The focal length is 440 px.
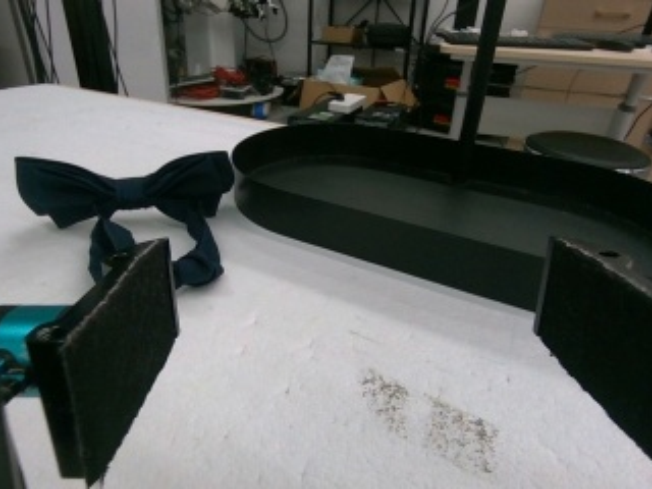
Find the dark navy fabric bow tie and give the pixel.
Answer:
(127,192)

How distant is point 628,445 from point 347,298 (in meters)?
0.122

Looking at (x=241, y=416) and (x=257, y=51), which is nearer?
(x=241, y=416)

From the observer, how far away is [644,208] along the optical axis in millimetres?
293

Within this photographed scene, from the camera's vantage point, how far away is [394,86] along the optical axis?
8.751 ft

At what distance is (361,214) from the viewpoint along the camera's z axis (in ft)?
0.777

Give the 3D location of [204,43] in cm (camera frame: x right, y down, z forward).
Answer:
(-77.0, -127.7, 277.6)

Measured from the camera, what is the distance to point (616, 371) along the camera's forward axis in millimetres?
79

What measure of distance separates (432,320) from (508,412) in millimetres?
54

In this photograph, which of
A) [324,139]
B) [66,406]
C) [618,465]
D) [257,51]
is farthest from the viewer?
[257,51]

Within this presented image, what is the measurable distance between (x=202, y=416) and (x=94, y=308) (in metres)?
0.104

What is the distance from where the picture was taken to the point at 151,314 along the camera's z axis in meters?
0.086

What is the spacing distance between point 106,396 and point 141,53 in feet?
8.179

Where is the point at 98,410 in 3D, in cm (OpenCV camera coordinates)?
(-3.4, 2.5, 6.5)

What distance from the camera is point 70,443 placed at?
0.199ft

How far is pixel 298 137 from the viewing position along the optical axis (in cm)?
37.6

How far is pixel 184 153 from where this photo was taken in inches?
15.39

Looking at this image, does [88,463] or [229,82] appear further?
[229,82]
